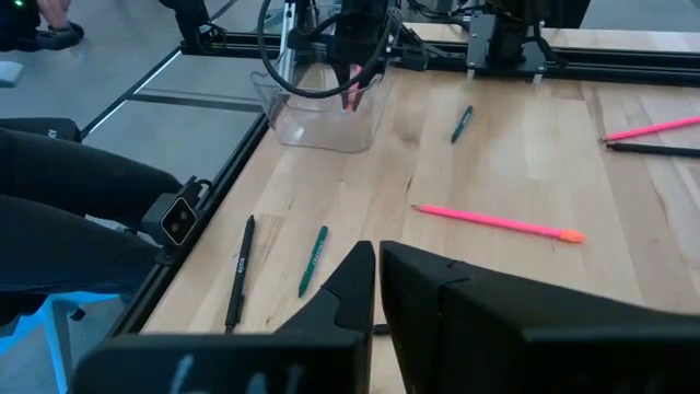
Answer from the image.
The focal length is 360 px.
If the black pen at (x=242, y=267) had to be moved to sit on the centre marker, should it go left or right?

Right.

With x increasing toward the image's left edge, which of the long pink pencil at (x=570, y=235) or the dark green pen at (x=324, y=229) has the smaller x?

The long pink pencil.

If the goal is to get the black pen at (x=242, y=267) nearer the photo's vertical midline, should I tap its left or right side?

Left.

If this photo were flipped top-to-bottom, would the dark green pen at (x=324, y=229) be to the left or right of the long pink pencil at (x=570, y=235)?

Left.

